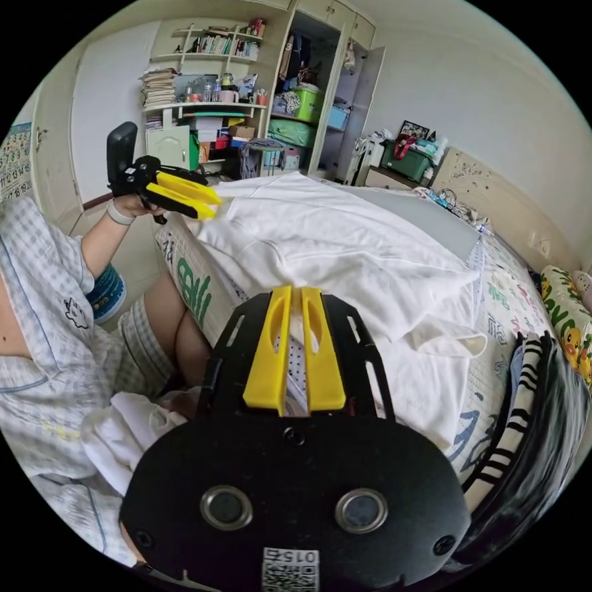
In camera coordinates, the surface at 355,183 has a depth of 2.06 metres.
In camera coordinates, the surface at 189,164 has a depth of 1.58 metres.
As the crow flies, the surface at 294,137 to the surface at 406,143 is 1.41 metres.
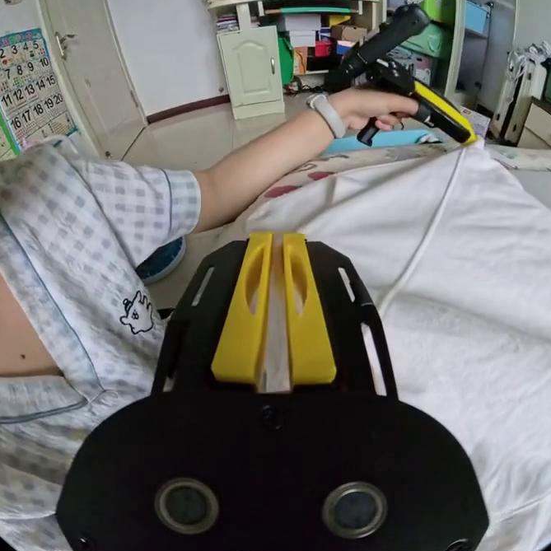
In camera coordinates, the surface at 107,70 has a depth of 1.19 metres.
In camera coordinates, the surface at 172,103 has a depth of 1.91 metres.
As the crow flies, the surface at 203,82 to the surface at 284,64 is 0.96 metres.
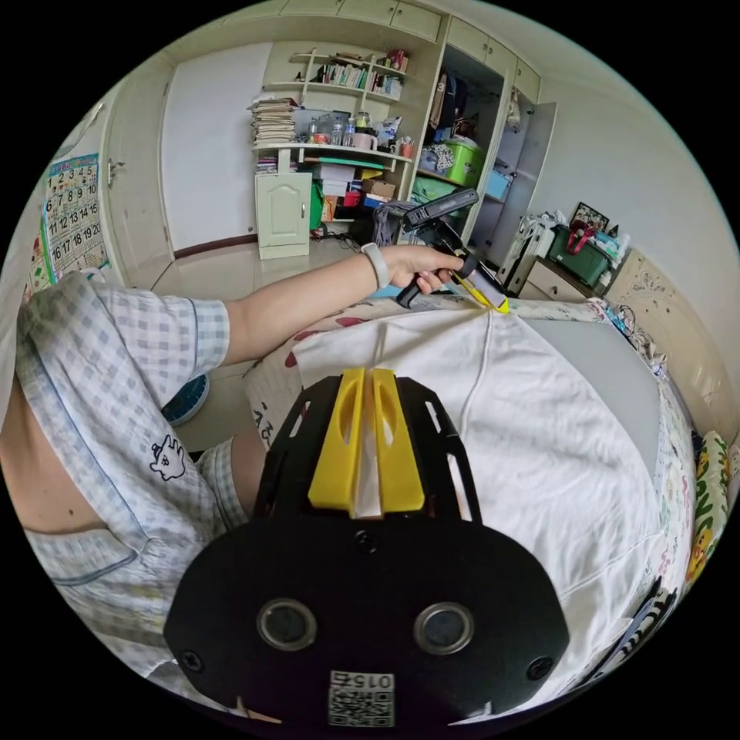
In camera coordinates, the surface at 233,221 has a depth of 1.69 metres.
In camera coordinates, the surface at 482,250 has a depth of 2.46 metres.
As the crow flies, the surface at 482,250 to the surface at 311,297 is 3.16 metres.
